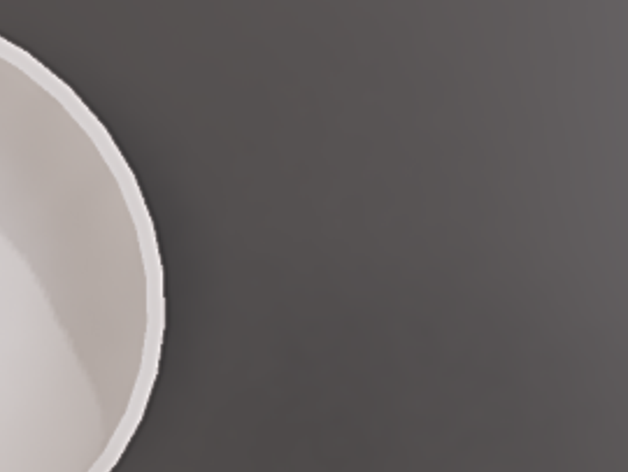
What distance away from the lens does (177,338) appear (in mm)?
216

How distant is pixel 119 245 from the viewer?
20.1 cm

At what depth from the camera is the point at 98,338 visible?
20.8cm

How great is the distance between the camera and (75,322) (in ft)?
0.693

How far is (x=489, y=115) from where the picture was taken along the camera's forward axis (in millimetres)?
214

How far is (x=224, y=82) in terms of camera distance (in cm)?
21.5

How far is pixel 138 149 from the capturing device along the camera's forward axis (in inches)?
8.48

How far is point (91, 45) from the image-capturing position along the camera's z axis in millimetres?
215
